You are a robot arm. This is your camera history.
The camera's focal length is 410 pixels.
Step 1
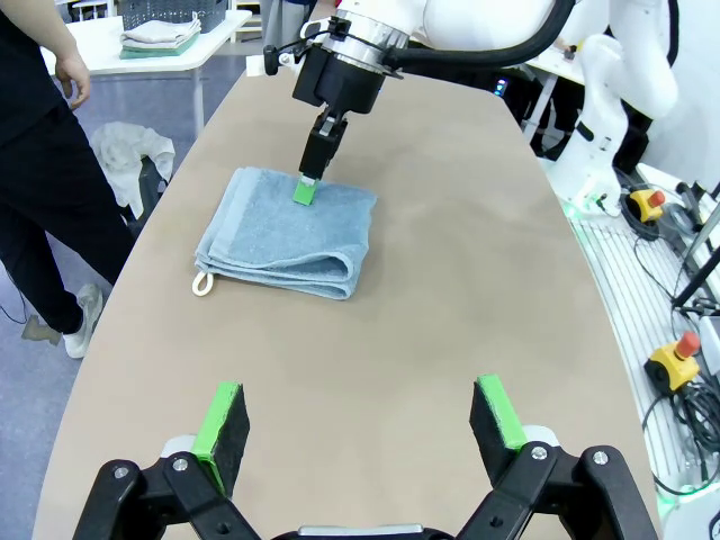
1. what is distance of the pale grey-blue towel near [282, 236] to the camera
It's 46.6cm away.
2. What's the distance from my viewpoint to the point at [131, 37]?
I'd say 77.1cm.
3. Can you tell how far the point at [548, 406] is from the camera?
Approximately 37.6cm.
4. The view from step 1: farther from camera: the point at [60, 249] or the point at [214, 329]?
It's the point at [60, 249].
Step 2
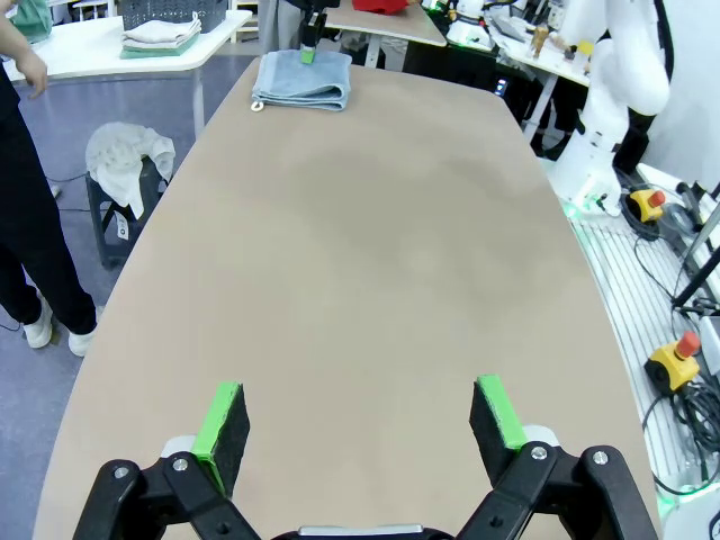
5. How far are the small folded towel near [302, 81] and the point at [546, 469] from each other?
About 78.3cm.
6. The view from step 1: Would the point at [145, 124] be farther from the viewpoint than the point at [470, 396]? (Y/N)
Y
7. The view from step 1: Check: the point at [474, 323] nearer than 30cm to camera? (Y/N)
N
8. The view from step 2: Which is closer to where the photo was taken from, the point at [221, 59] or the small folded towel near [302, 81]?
the small folded towel near [302, 81]
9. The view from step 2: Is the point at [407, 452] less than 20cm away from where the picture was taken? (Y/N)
N
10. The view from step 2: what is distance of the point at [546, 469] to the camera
Roughly 8.6cm.
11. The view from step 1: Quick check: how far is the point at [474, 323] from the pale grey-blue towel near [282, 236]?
approx 23.7cm
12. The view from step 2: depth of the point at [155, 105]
232.5cm or so.
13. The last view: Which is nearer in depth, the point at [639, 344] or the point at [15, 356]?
The point at [639, 344] is closest.
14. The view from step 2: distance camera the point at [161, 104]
I'd estimate 234.0cm.
